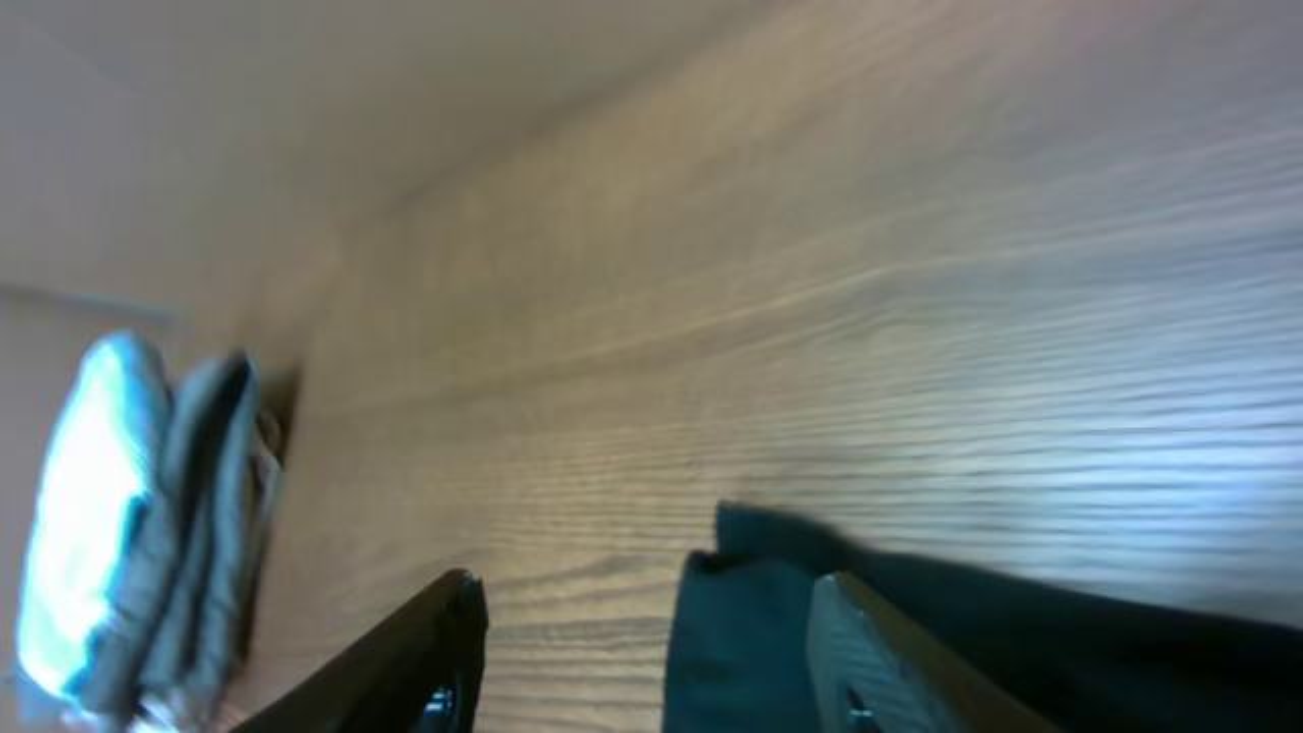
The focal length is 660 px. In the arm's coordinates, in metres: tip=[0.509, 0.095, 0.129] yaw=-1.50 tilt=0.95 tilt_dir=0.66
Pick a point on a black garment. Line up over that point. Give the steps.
Black garment: at (1120, 664)
Going straight down, the gripper lands at: (928, 593)
Offset right in the picture ≈ 0.046 m
Offset up in the picture ≈ -0.016 m
Picture right, in the arm's axes = (cos(yaw), sin(yaw)) = (cos(-1.50), sin(-1.50)) = (0.071, -0.997)
Picture up, in the arm's axes = (-sin(yaw), cos(yaw)) = (0.997, 0.071)
Move = offset right × picture right + offset up × picture up = 0.046 × (0.071, -0.997) + (-0.016) × (0.997, 0.071) = (-0.013, -0.047) m
New position = tip + move = (0.509, 0.095) + (-0.013, -0.047) = (0.496, 0.048) m
Distance to move = √((-0.013)² + (-0.047)²) = 0.049 m
Lined up before the move (within 0.02 m)? 0.049 ≥ 0.02, so no
